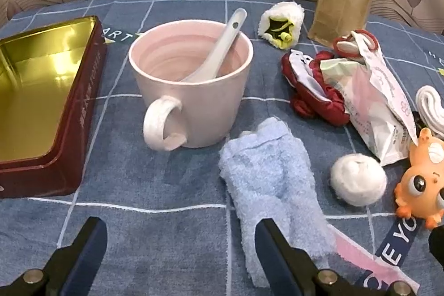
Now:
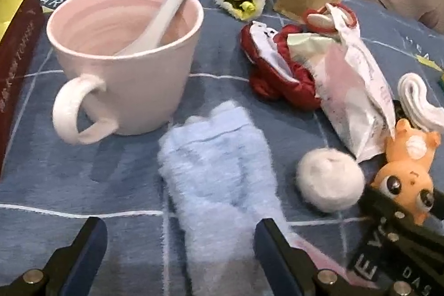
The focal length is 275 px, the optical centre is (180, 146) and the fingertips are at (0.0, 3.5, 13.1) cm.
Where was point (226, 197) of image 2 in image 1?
[271, 190]
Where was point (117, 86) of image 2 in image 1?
[189, 106]
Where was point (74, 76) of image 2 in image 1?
[156, 97]
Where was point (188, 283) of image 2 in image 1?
[244, 260]
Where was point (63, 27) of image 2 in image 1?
[140, 57]
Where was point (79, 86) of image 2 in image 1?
[163, 105]
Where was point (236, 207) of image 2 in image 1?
[280, 198]
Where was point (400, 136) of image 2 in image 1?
[423, 143]
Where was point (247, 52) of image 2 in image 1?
[288, 77]
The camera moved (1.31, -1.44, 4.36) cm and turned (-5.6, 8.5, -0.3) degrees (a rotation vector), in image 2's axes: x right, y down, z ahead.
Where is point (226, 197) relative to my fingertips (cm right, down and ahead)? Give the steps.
In image 1: (271, 190)
Lens distortion: small
Corrected for the turn = (271, 190) rotated by (5.6, -8.5, 0.3) degrees = (227, 162)
Shift in y = 162 - 197 = -35 px
Pixels from centre = 162 - 146 = 16 px
Depth = (focal length × move down - pixels from centre × move ahead) / shift = (275 × (-1.44) - 16 × 4.36) / (-35) = (-396 - 69.76) / (-35) = -465.76 / (-35) = 13.3 cm
Right of the camera = (x - centre x) × depth / focal length = (226 - 180) × 13.3 / 275 = 2.2 cm
Down from the camera = (y - centre y) × depth / focal length = (197 - 146) × 13.3 / 275 = 2.5 cm
From the fingertips = (right, down, depth) - fingertips = (2.2, 2.5, 13.3) - (0.0, 3.5, 13.1) = (2.2, -1.0, 0.2) cm
If I closed now, would that point be between the fingertips? maybe
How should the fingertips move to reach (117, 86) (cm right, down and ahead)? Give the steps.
In image 1: (189, 106)
Lens distortion: too large to triangulate
Estimated depth ≈ 14.3 cm
Right of the camera ≈ -3.4 cm
Down from the camera ≈ -3.3 cm
From the fingertips = (right, down, depth) - fingertips = (-3.4, -3.3, 14.3) - (0.0, 3.5, 13.1) = (-3.4, -6.8, 1.2) cm
If I closed now, would that point be between the fingertips? no
